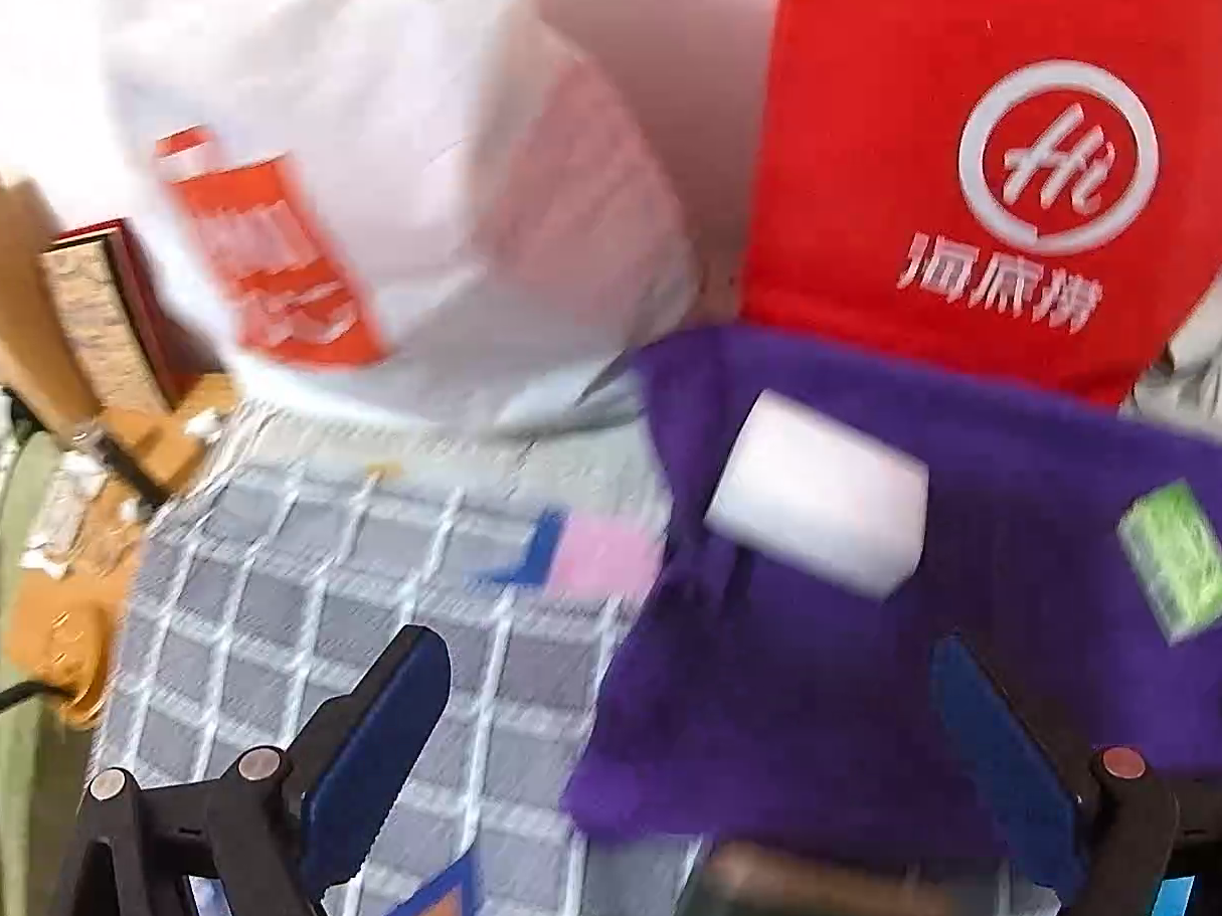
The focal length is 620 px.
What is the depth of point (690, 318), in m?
0.29
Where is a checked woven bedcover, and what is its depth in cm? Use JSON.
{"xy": [321, 586], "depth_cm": 22.9}
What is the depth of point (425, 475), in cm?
26.2
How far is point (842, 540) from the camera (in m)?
0.23
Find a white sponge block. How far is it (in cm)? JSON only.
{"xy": [819, 490], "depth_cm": 22.9}
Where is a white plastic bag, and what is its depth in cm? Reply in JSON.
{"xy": [349, 114], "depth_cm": 11.7}
